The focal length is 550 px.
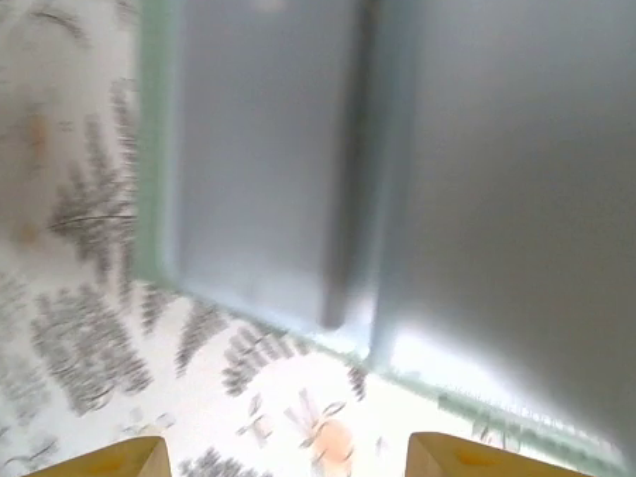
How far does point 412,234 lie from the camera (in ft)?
0.41

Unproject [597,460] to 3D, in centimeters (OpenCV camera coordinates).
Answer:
(5.5, 4.4, 11.1)

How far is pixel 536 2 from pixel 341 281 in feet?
0.23

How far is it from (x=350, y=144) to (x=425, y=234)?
0.03 meters

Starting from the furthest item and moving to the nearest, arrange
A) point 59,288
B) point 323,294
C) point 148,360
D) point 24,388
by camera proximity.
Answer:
point 24,388, point 59,288, point 148,360, point 323,294

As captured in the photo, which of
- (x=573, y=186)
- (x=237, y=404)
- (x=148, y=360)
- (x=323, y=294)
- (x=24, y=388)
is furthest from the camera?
(x=24, y=388)

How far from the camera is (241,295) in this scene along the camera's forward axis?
15.6cm

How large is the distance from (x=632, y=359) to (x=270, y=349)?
0.09 m

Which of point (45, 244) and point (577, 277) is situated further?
point (45, 244)

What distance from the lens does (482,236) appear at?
116 mm

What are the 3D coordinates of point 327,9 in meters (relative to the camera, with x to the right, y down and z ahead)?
(0.002, -0.052, 0.127)

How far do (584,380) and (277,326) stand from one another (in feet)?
0.25

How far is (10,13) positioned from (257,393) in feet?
0.55

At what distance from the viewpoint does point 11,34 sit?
200 millimetres

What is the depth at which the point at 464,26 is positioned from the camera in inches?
4.39

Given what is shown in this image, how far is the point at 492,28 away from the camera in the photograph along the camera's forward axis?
10.9cm

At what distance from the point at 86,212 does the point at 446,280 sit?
0.433 feet

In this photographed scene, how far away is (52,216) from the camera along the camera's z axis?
205 mm

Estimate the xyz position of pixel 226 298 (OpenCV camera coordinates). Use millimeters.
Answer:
(-27, 18, 160)

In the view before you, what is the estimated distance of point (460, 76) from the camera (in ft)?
0.37

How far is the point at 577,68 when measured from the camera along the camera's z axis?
0.335 ft

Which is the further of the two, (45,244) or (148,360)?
(45,244)

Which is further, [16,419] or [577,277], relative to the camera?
[16,419]
